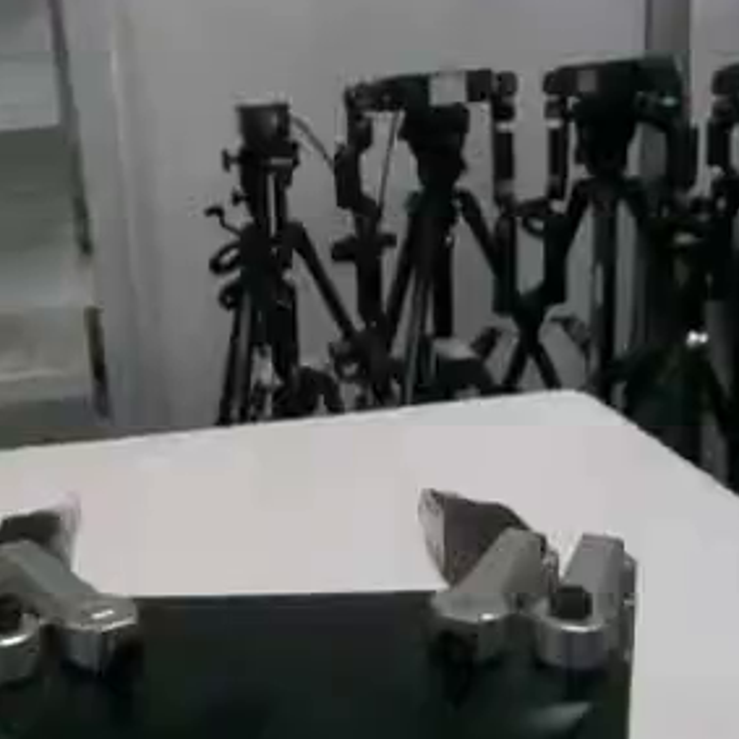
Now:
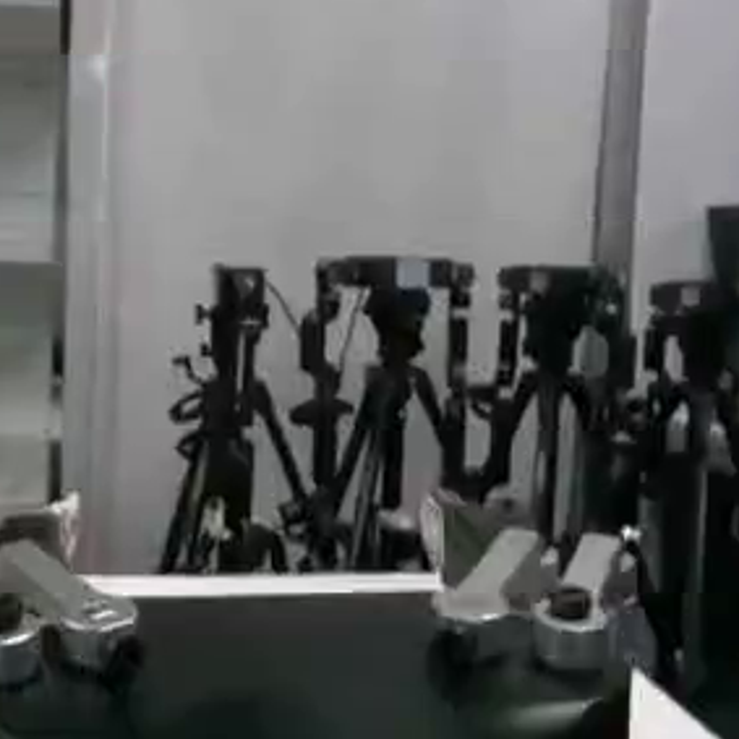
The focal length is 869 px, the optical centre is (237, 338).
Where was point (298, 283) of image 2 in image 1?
[326, 114]
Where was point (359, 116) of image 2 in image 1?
out of view
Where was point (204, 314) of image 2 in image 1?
[231, 159]
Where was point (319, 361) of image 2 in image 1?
[357, 194]
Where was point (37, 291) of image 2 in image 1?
[53, 156]
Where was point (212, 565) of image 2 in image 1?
[267, 413]
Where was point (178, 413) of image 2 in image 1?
[217, 266]
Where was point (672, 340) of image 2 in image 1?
[737, 129]
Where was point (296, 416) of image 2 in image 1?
[337, 254]
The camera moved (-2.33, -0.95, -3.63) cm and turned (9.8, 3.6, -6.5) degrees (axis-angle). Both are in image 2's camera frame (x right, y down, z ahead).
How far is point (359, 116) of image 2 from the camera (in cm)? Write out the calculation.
In image 1: out of view, so can't triangulate
Depth ~ 178.8 cm
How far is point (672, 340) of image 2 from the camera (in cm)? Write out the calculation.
In image 1: (737, 129)
Lens distortion: small
Corrected for the turn = (737, 129) rotated by (-9.8, -3.6, 6.5) degrees = (669, 337)
Parallax in x = 669 - 672 = -3 px, too small to triangulate
Depth ~ 153.7 cm
